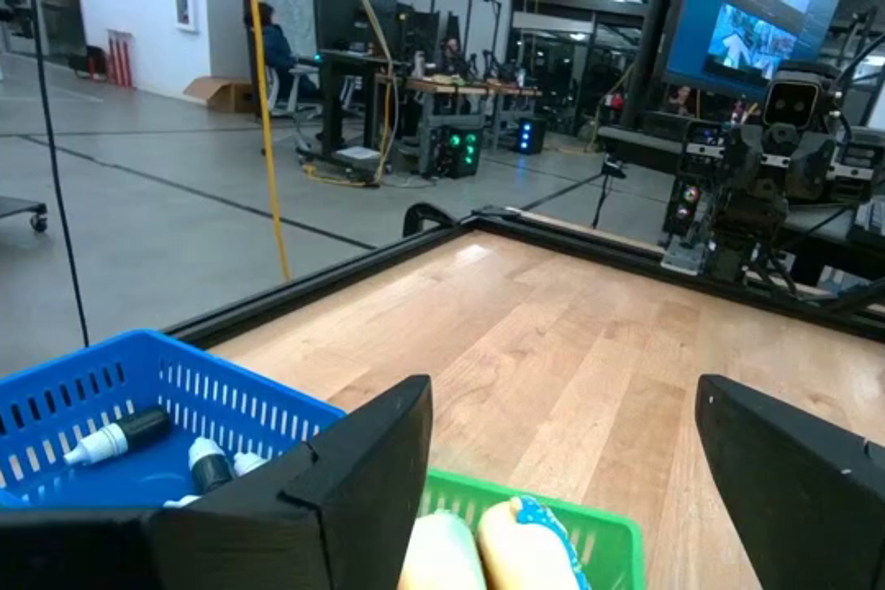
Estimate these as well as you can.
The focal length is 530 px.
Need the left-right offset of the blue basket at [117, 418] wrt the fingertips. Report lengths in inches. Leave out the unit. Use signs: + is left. +9.3
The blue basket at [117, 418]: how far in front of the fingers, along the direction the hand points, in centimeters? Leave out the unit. 16.2
